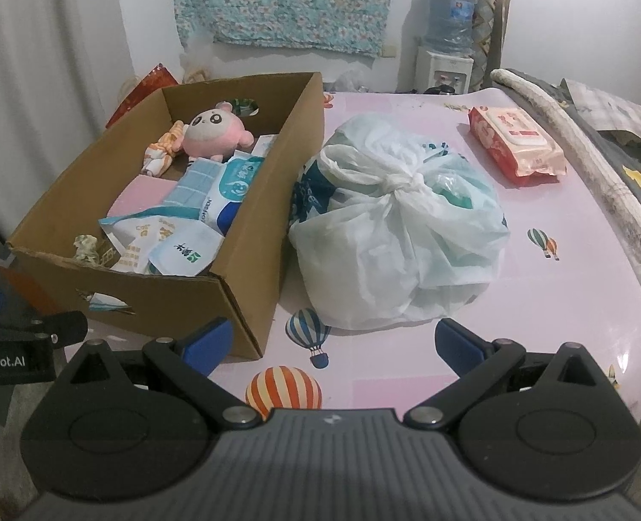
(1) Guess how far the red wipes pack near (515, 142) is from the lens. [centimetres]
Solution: 42.3
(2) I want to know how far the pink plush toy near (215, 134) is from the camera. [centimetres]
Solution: 43.4
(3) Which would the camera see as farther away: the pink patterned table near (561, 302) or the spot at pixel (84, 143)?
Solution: spot at pixel (84, 143)
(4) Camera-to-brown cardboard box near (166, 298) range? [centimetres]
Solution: 21.1
